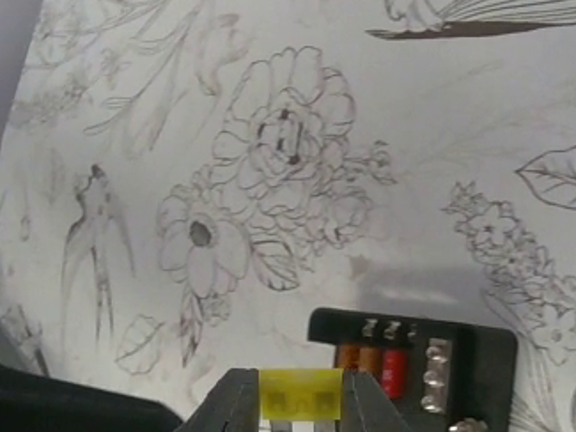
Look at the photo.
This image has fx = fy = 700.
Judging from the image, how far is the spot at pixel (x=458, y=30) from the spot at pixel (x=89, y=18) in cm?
Just about 35.8 centimeters.
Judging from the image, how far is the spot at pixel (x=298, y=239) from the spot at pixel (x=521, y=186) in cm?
Just about 12.8 centimeters.
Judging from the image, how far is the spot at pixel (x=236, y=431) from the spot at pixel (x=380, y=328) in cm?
Just about 19.8 centimeters.
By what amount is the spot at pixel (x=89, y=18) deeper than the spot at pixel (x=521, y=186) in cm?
The spot at pixel (x=89, y=18) is 29.6 centimeters farther back.
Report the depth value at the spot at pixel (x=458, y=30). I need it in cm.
It's about 32.7 centimeters away.
